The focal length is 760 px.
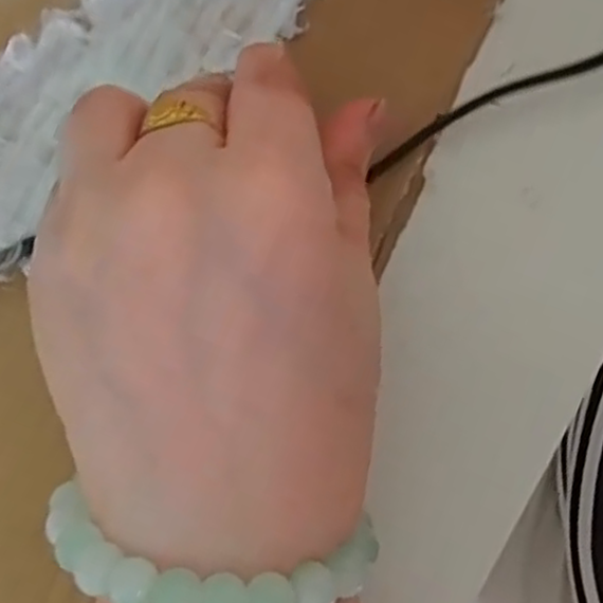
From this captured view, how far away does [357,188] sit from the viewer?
18.8 centimetres

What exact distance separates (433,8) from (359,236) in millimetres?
90

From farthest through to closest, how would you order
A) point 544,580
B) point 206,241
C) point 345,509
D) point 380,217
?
point 544,580, point 380,217, point 345,509, point 206,241

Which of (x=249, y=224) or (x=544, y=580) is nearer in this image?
(x=249, y=224)

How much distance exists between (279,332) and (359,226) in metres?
0.045

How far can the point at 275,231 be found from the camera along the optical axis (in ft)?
0.480

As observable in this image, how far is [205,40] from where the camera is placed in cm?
23.0

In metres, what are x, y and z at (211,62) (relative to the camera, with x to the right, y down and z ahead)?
(-0.028, -0.074, 0.229)

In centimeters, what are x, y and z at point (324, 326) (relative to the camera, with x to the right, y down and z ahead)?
(0.5, 0.5, 15.4)

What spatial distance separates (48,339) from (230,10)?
0.122m

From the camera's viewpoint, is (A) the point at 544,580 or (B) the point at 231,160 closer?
(B) the point at 231,160

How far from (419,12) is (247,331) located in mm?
131

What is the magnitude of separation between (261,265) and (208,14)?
119 mm

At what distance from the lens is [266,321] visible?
150mm

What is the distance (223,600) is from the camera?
6.01 inches

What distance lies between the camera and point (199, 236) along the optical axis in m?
0.145

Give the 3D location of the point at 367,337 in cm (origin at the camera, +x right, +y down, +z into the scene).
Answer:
(1.5, 0.8, 17.0)

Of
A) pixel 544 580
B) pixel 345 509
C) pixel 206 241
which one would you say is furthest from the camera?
pixel 544 580

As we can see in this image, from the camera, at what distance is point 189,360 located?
0.487 feet

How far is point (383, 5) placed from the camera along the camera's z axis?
225 mm

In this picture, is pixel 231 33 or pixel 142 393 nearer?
pixel 142 393

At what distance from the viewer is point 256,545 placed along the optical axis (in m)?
0.155

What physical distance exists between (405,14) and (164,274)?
0.128 metres
